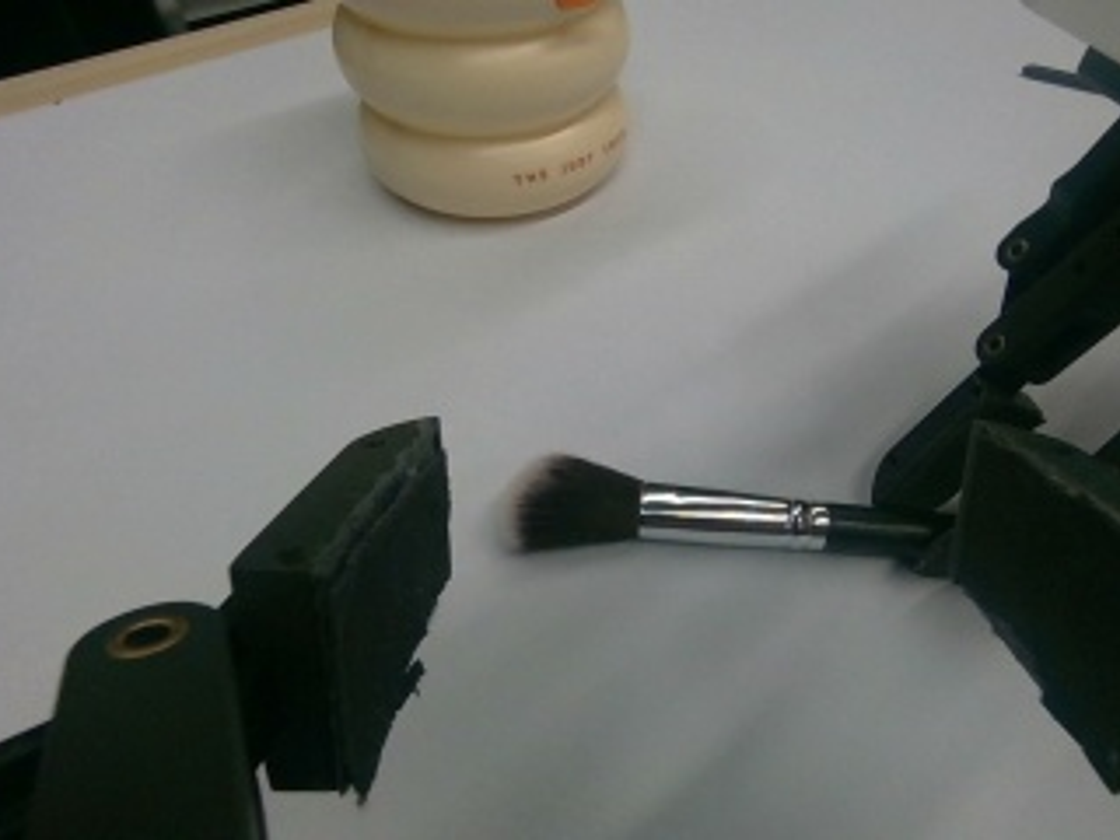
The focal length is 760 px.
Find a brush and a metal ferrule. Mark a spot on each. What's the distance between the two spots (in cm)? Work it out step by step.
Brush: pixel (582, 505), depth ≈ 19.0 cm
Metal ferrule: pixel (684, 516), depth ≈ 19.0 cm
Difference in the image plane ≈ 2.5 cm
Depth difference = 19.0 - 19.0 = 0.0 cm
Distance = √(difference in the image plane² + depth difference²) = √(2.5² + 0.0²) = 2.5 cm
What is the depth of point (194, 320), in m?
0.24
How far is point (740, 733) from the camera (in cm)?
16.4
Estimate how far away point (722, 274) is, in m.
0.27
